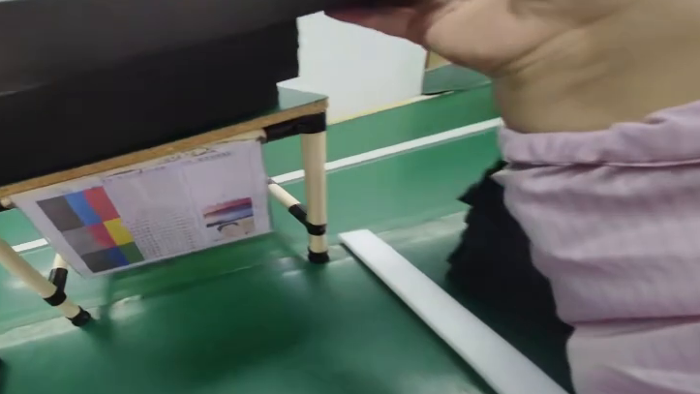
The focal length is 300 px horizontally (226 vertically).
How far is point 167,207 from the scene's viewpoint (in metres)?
0.348

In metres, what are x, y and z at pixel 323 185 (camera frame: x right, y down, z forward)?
(-0.031, -0.022, 0.482)

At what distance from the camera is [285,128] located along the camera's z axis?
371 millimetres

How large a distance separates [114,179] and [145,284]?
39.4 centimetres

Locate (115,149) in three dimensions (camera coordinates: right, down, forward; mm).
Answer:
(-230, -70, 265)

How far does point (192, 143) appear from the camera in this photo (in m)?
0.314

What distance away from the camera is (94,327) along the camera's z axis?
17.60 inches

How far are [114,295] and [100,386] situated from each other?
226mm

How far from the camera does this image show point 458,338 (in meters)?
0.533

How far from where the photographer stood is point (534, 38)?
0.643ft

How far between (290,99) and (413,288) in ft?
1.364

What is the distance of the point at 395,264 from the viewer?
623mm

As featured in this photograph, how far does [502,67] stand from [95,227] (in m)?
0.406

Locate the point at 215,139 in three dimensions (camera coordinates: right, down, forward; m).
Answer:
(-0.133, -0.088, 0.327)

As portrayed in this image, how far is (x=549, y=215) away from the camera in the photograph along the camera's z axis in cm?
22.6

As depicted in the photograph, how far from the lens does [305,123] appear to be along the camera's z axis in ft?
1.254
